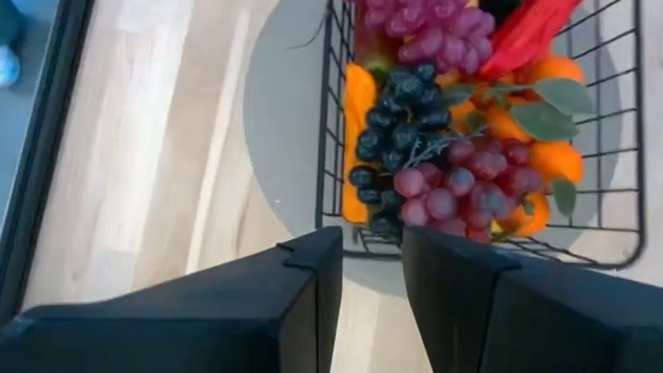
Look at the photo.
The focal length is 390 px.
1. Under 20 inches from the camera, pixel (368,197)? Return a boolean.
true
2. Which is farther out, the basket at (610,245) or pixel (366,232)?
Of the two, the basket at (610,245) and pixel (366,232), the farther is the basket at (610,245).
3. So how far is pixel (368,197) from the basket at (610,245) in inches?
From pixel (368,197) to the basket at (610,245) it is 10.5 inches.
